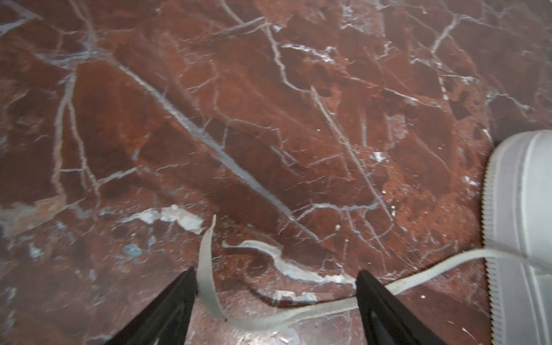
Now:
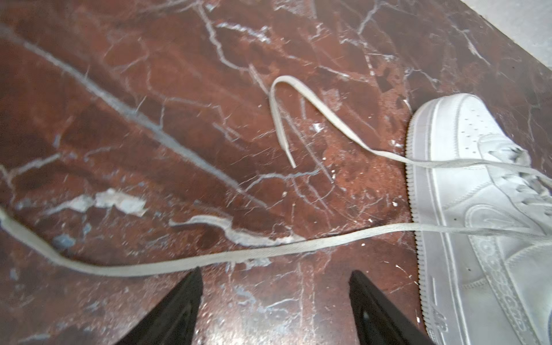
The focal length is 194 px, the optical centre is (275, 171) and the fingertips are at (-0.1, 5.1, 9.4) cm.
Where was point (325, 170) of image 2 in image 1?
[384, 205]
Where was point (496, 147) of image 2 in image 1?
out of view
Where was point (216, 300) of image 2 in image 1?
[260, 333]
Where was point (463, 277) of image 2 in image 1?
out of view
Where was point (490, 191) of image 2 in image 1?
out of view
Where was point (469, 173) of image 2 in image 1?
out of view
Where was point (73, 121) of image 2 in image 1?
[150, 137]
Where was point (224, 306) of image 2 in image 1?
[267, 339]
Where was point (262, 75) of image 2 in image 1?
[323, 98]
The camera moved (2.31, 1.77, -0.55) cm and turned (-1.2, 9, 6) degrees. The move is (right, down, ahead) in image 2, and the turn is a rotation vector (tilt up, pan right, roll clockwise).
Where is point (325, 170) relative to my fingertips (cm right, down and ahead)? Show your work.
In image 1: (384, 205)
Lens distortion: small
With the camera's turn undone = (384, 205) rotated by (1.2, -9, -6) degrees = (349, 189)
Disparity in x = 349 - 325 = 24 px
Pixels from centre = 349 - 275 = 74 px
Depth = (focal length × move right - pixels from centre × move ahead) / disparity = (194 × 2.31 - 74 × (-0.55)) / 24 = (448.14 - (-40.7)) / 24 = 488.84 / 24 = 20.4 cm
Right of the camera = (x - centre x) × depth / focal length = (325 - 275) × 20.4 / 194 = 5.3 cm
Down from the camera = (y - centre y) × depth / focal length = (170 - 171) × 20.4 / 194 = -0.1 cm
Offset = (right, down, depth) - fingertips = (5.3, -0.1, 20.4) - (-0.1, 5.1, 9.4) = (5.4, -5.2, 11.0) cm
Between the fingers? no
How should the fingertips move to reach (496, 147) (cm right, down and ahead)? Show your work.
In image 1: out of view, so can't triangulate
Depth by eye ≈ 19.9 cm
Right of the camera = (x - centre x) × depth / focal length = (496 - 275) × 19.9 / 194 = 22.7 cm
Down from the camera = (y - centre y) × depth / focal length = (147 - 171) × 19.9 / 194 = -2.5 cm
Offset = (right, down, depth) - fingertips = (22.7, -2.5, 19.9) - (-0.1, 5.1, 9.4) = (22.8, -7.6, 10.5) cm
Between the fingers? no
